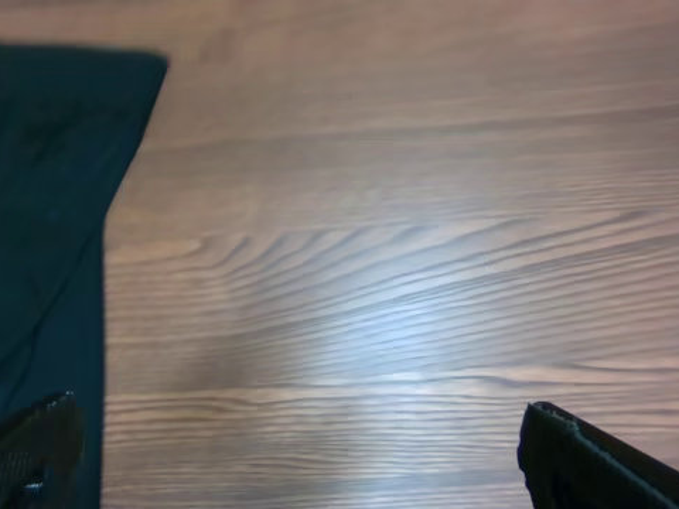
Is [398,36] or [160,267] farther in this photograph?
[398,36]

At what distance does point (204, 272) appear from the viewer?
0.37 m

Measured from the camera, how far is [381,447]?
1.130 ft

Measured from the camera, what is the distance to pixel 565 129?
421mm

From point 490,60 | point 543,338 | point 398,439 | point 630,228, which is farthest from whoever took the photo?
point 490,60

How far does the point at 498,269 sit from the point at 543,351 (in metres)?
0.07

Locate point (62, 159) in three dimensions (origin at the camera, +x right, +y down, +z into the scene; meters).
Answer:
(-0.235, -0.081, 0.372)

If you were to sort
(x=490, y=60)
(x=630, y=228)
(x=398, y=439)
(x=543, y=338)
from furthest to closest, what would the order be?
(x=490, y=60), (x=630, y=228), (x=543, y=338), (x=398, y=439)

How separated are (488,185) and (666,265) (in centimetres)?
15.7

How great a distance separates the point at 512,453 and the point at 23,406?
0.37 meters

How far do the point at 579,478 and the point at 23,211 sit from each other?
16.42 inches

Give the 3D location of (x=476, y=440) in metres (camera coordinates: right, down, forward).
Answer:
(0.101, 0.139, 0.351)

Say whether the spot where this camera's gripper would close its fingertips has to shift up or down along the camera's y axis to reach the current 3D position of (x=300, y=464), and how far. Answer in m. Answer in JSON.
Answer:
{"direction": "down", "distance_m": 0.122}

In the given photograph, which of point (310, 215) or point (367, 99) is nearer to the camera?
point (310, 215)

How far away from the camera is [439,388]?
35.8 cm

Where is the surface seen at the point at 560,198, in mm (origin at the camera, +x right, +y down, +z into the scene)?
(187, -48, 404)

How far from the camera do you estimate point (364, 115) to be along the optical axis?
41.2cm

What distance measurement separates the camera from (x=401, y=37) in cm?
43.6

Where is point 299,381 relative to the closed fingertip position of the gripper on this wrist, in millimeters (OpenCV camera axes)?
(-23, 63, 257)

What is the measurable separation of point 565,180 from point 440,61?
0.15 m

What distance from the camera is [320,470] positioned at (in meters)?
0.34

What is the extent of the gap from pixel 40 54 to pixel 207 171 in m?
0.20

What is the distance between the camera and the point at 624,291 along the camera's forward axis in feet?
1.27

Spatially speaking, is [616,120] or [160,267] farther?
[616,120]

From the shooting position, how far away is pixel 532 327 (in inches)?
14.75

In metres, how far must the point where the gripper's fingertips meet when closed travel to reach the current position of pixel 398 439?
0.28

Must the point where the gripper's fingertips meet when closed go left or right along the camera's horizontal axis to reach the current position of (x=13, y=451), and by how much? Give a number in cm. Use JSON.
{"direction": "left", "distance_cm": 4.4}
